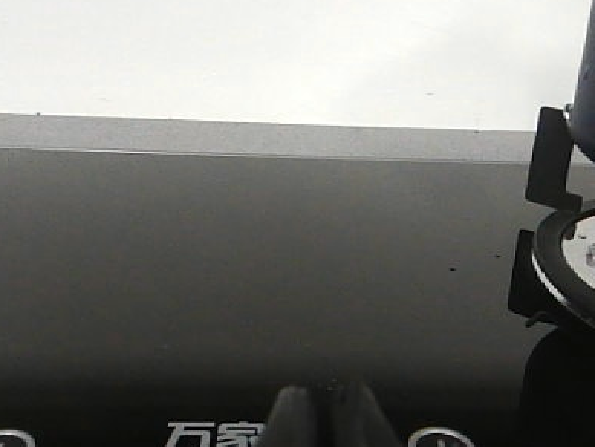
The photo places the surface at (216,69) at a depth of 54.6cm.
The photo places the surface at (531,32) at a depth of 54.3cm.
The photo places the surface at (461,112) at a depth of 56.7cm.
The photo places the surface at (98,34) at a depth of 53.3cm.
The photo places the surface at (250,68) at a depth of 54.7cm.
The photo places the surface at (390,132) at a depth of 54.7cm.
